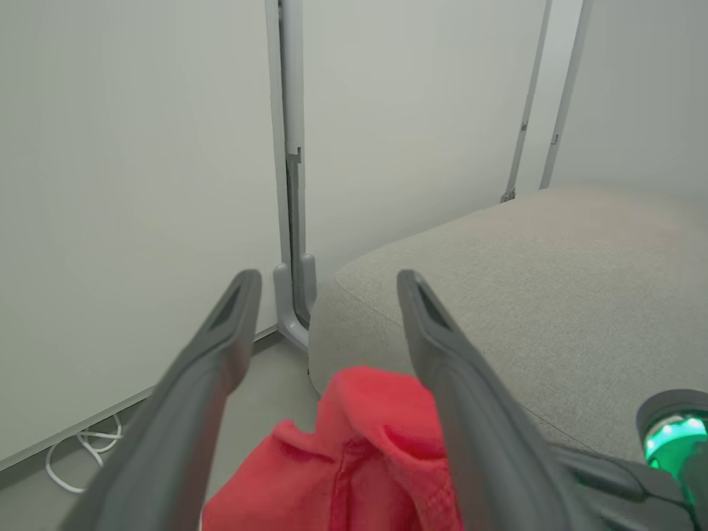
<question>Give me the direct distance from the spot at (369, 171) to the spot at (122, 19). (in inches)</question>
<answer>~23.7 in.</answer>
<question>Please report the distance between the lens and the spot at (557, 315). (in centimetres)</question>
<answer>~46.6 cm.</answer>
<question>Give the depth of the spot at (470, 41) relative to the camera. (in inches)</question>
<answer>~40.2 in.</answer>
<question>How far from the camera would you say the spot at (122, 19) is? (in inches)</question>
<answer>~18.8 in.</answer>
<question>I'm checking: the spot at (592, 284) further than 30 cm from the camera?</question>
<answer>Yes.</answer>
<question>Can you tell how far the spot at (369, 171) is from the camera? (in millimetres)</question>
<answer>~939 mm.</answer>
